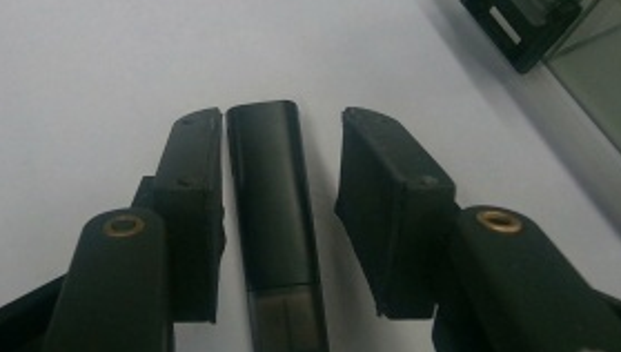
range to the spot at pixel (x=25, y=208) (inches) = 4.5
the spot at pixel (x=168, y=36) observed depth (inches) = 5.4
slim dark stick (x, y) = (x=279, y=228)
